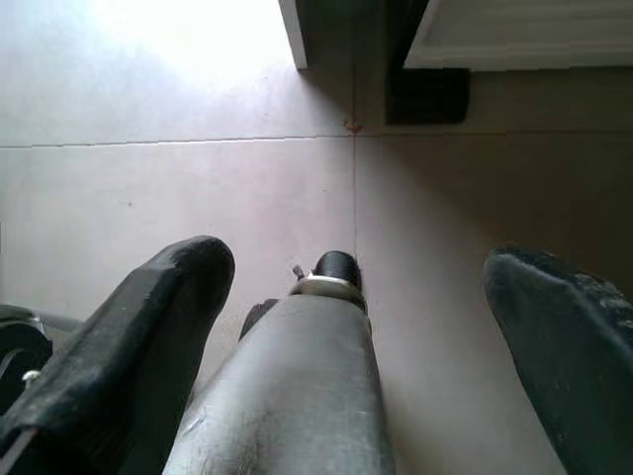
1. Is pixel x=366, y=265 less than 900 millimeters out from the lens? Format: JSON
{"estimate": true}
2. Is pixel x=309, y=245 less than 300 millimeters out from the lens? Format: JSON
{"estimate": false}
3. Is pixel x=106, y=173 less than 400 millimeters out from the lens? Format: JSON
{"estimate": false}
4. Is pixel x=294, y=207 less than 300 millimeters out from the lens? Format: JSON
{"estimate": false}
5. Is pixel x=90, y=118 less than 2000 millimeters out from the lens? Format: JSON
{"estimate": true}
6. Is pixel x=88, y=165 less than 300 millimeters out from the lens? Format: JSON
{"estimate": false}
